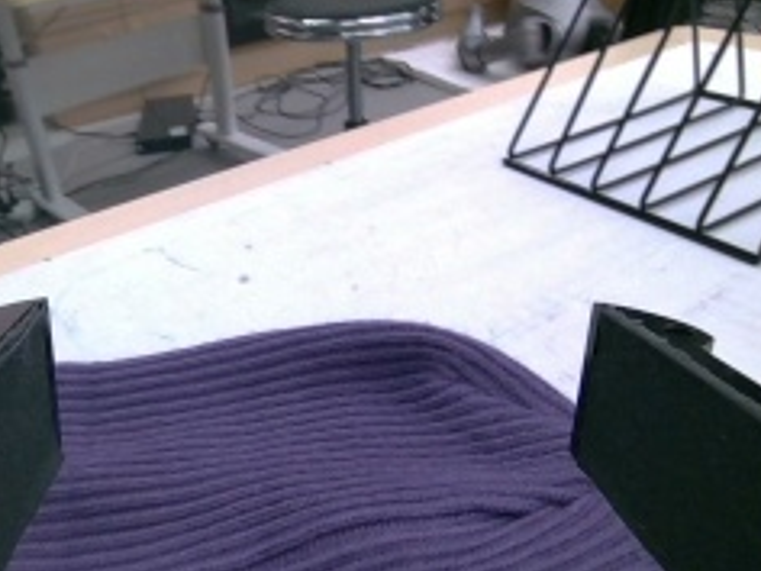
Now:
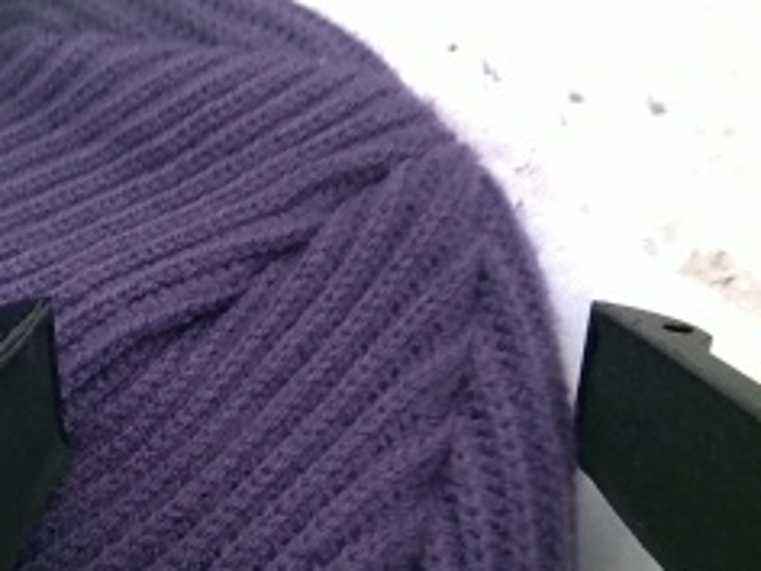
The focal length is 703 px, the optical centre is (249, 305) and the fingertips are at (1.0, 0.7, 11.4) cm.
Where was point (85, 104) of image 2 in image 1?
[456, 415]
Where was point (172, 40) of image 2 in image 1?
[507, 400]
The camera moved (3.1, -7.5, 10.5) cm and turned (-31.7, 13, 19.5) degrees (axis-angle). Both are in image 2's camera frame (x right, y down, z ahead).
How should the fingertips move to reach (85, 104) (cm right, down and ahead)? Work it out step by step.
Same point in image 1: (456, 415)
Lens distortion: small
Without the rotation = (456, 415) rotated by (31.7, -13, -19.5) degrees = (257, -35)
Parallax in x = 257 − 85 = 172 px
Pixels from centre = 257 − 249 = 8 px
Depth = (focal length × move right − pixels from centre × move ahead) ÷ parallax = (703 × 3.1 − 8 × 10.5) ÷ 172 = (2179.3 − 84) ÷ 172 = 2095.3 ÷ 172 = 12.2 cm
Right of the camera = (x − centre x) × depth ÷ focal length = (85 − 249) × 12.2 ÷ 703 = -2.8 cm
Down from the camera = (y − centre y) × depth ÷ focal length = (104 − 305) × 12.2 ÷ 703 = -3.5 cm
From the fingertips = (right, down, depth) − fingertips = (-2.8, -3.5, 12.2) − (1.0, 0.7, 11.4) = (-3.8, -4.2, 0.8) cm
Between the fingers? no
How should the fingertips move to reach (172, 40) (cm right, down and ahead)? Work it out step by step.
Same point in image 1: (507, 400)
Lens distortion: small
Without the rotation = (507, 400) rotated by (31.7, -13, -19.5) degrees = (302, -69)
Parallax in x = 302 − 172 = 130 px
Pixels from centre = 302 − 249 = 53 px
Depth = (focal length × move right − pixels from centre × move ahead) ÷ parallax = (703 × 3.1 − 53 × 10.5) ÷ 130 = (2179.3 − 556.5) ÷ 130 = 1622.8 ÷ 130 = 12.5 cm
Right of the camera = (x − centre x) × depth ÷ focal length = (172 − 249) × 12.5 ÷ 703 = -1.4 cm
Down from the camera = (y − centre y) × depth ÷ focal length = (40 − 305) × 12.5 ÷ 703 = -4.7 cm
From the fingertips = (right, down, depth) − fingertips = (-1.4, -4.7, 12.5) − (1.0, 0.7, 11.4) = (-2.4, -5.4, 1.1) cm
Between the fingers? no
